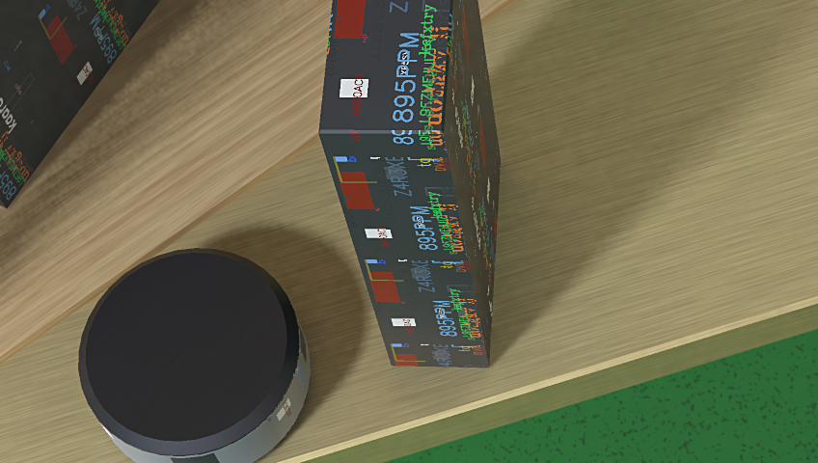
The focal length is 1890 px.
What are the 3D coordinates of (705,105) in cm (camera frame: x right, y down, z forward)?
(12.1, -5.1, 77.3)

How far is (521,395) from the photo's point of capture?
0.729 metres

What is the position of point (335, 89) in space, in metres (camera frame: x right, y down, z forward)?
(-0.023, -0.043, 0.579)

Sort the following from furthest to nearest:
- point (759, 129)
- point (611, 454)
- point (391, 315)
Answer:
point (611, 454)
point (759, 129)
point (391, 315)

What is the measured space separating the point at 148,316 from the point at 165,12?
0.161 m

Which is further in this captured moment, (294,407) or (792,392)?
(792,392)

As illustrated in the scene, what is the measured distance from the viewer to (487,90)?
70.9 cm

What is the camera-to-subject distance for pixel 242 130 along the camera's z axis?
78.6cm

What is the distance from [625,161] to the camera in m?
0.765

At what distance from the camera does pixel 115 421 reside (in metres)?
0.701

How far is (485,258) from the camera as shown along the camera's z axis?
0.710 metres

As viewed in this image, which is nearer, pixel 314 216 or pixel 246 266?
pixel 246 266

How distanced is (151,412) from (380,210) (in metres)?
0.141

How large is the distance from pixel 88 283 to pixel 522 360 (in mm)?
178

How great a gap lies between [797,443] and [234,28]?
91.5 cm

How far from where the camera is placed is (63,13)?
0.755 metres

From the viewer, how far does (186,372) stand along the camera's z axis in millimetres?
707
